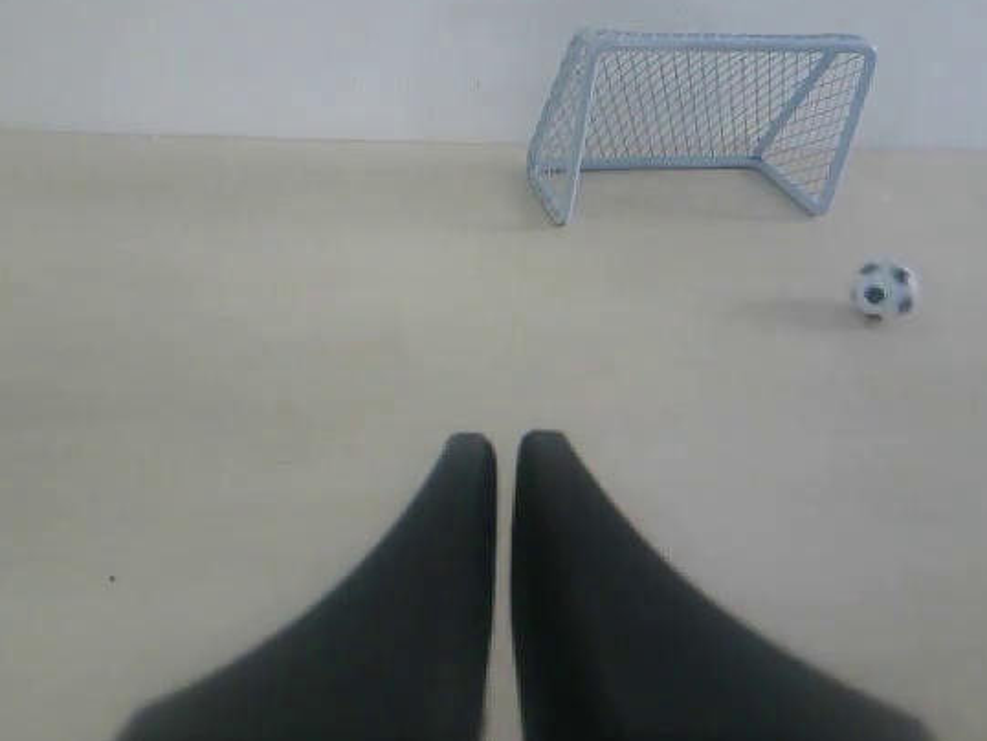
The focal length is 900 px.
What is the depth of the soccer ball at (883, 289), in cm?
50.5
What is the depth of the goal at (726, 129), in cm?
64.4
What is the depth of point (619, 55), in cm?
65.3
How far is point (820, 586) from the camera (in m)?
0.358
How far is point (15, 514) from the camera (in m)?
0.361
